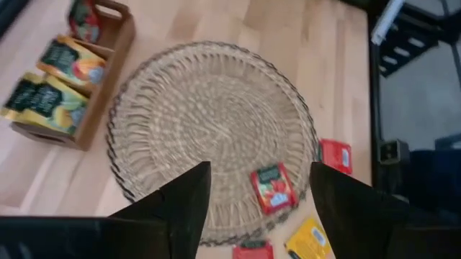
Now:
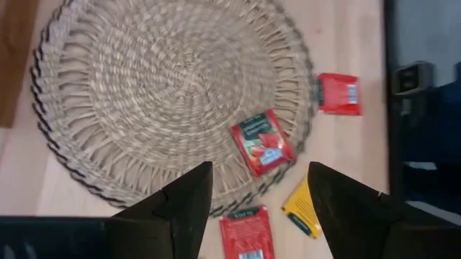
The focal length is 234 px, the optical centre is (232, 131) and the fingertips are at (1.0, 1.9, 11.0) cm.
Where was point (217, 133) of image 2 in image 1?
[238, 175]
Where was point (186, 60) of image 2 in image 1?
[221, 117]
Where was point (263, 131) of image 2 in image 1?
[275, 178]
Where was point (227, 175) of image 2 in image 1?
[243, 211]
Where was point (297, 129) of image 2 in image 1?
[300, 181]
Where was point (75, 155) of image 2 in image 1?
[130, 178]
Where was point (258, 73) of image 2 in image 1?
[274, 133]
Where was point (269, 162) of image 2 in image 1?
[276, 204]
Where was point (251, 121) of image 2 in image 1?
[266, 169]
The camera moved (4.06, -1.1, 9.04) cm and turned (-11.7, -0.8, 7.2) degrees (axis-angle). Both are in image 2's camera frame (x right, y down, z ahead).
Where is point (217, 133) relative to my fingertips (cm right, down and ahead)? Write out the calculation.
In image 1: (238, 175)
Lens distortion: small
With the camera's turn undone = (238, 175) rotated by (11.7, 0.8, -7.2) degrees = (244, 126)
Parallax in x = 244 - 217 = 27 px
Pixels from centre = 244 - 232 = 12 px
Depth = (focal length * move right - pixels from centre * move ahead) / parallax = (234 * 4.06 - 12 * 9.04) / 27 = (950.04 - 108.48) / 27 = 841.56 / 27 = 31.2 cm
Right of the camera = (x - centre x) * depth / focal length = (217 - 232) * 31.2 / 234 = -2.0 cm
Down from the camera = (y - centre y) * depth / focal length = (133 - 131) * 31.2 / 234 = 0.3 cm
From the fingertips = (right, down, depth) - fingertips = (-2.0, 0.3, 31.2) - (1.0, 1.9, 11.0) = (-3.0, -1.6, 20.2) cm
Would the fingertips close on that exact spot? no
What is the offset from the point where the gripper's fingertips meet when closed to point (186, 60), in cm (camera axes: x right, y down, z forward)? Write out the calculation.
In image 1: (221, 117)
Lens distortion: small
With the camera's turn undone = (221, 117) rotated by (11.7, 0.8, -7.2) degrees = (219, 69)
Parallax in x = 219 - 186 = 33 px
Pixels from centre = 219 - 232 = -13 px
Depth = (focal length * move right - pixels from centre * move ahead) / parallax = (234 * 4.06 - (-13) * 9.04) / 33 = (950.04 - (-117.52)) / 33 = 1067.56 / 33 = 32.4 cm
Right of the camera ~ -6.5 cm
Down from the camera ~ -10.0 cm
From the fingertips = (right, down, depth) - fingertips = (-6.5, -10.0, 32.4) - (1.0, 1.9, 11.0) = (-7.5, -11.9, 21.4) cm
Would the fingertips close on that exact spot? no
